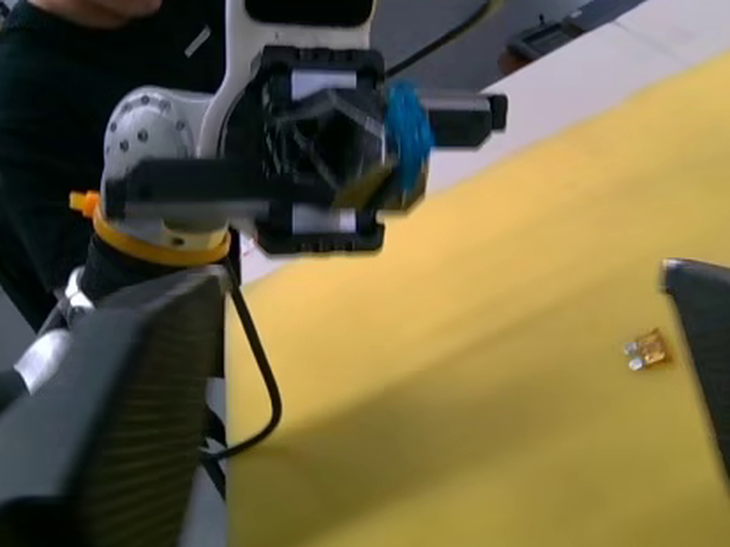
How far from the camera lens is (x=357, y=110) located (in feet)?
0.52

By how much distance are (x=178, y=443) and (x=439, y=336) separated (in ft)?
1.12

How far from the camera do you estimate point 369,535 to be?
350 millimetres

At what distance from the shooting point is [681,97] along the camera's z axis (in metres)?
0.47

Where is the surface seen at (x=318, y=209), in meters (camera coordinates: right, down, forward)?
(-0.013, -0.018, 0.195)

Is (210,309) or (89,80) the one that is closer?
(210,309)

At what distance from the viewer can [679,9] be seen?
56.2 cm

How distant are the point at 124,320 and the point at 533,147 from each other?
1.571ft

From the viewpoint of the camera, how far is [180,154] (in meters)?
0.30

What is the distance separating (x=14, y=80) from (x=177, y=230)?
0.63 m

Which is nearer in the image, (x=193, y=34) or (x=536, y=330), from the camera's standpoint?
(x=536, y=330)

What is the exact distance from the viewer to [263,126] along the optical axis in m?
0.21

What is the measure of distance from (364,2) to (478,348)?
0.771 ft

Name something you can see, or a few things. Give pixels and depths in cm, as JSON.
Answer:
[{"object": "person", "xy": [87, 2], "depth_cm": 81.4}]

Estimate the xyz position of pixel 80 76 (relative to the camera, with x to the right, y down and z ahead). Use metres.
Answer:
(-0.345, -0.238, 0.826)

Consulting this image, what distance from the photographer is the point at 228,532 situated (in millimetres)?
397

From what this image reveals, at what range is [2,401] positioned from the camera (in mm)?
367

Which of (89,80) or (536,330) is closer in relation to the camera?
(536,330)
